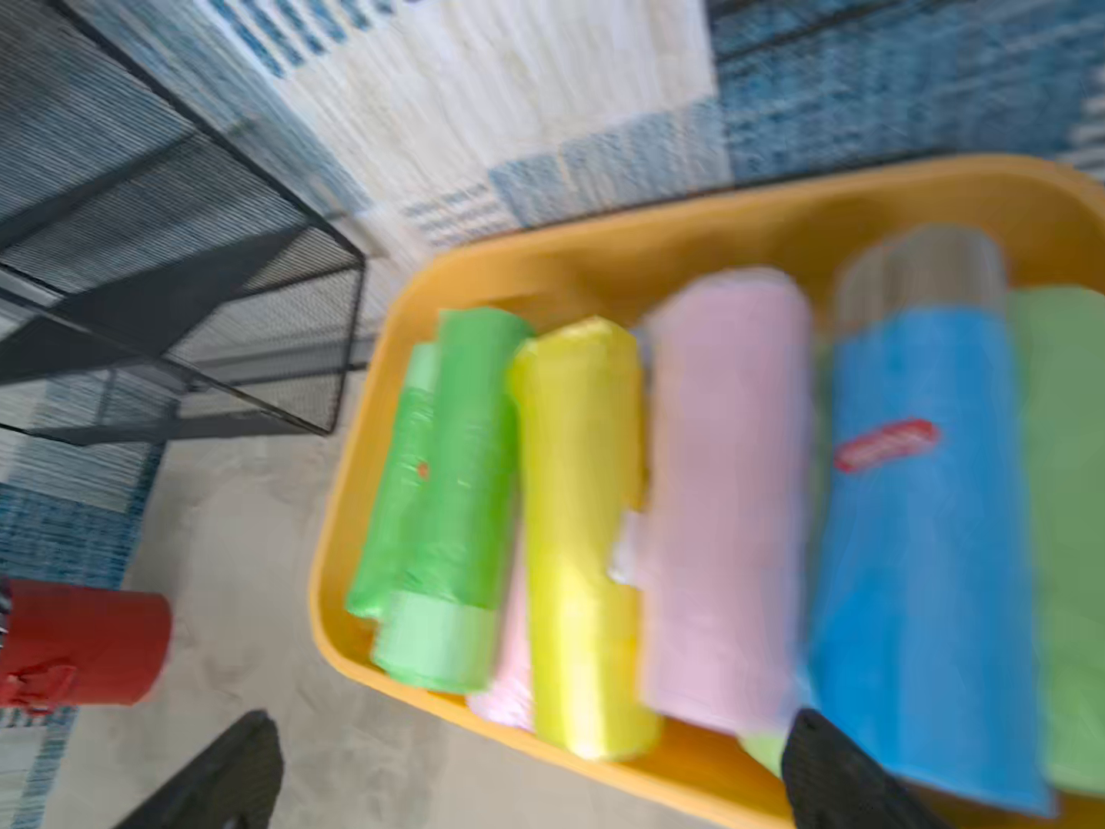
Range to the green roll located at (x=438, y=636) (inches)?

Close to 7.9 inches.

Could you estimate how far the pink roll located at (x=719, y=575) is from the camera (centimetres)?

Roughly 15.5 centimetres.

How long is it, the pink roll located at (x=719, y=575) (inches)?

Looks like 5.3 inches.

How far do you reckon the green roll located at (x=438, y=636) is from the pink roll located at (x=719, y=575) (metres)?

I get 0.108 metres.

